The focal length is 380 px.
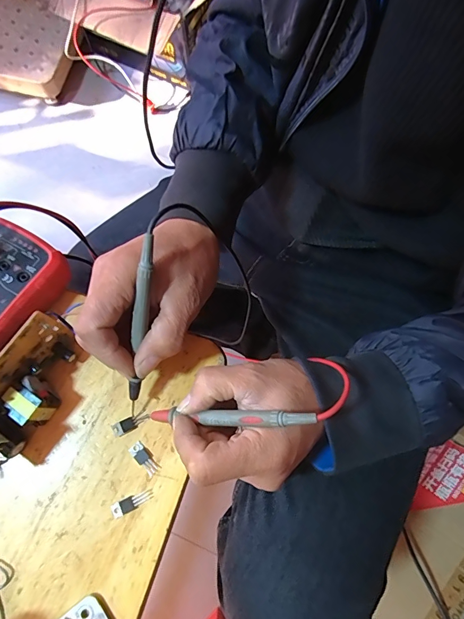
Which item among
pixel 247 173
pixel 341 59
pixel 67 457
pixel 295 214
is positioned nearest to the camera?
pixel 341 59

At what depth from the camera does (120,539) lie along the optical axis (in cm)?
27.9

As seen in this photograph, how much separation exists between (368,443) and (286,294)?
0.683ft

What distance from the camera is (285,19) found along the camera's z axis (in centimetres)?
25.8

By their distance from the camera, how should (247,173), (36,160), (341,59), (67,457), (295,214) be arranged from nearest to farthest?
(341,59) < (67,457) < (247,173) < (295,214) < (36,160)

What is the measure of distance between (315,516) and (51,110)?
1153mm

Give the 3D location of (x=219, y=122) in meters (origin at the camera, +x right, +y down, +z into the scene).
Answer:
(-0.010, -0.151, 0.304)

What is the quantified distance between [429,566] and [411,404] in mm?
339

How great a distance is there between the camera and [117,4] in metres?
0.874

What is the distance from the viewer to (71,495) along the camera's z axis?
286mm

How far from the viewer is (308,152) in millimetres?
325

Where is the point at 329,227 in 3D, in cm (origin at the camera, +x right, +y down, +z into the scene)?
(10.0, -8.4, 38.5)

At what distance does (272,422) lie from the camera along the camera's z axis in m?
0.236

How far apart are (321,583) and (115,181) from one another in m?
0.962

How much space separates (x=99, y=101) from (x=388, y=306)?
3.354 ft

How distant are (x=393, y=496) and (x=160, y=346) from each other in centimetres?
22.7

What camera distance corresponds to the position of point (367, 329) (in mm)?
390

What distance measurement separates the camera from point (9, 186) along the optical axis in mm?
946

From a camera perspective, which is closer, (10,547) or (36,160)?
(10,547)

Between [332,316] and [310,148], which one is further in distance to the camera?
[332,316]

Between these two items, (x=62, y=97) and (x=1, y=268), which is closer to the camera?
(x=1, y=268)

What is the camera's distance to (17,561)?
272 millimetres

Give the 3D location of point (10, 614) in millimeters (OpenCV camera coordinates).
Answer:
(-155, 214, 264)
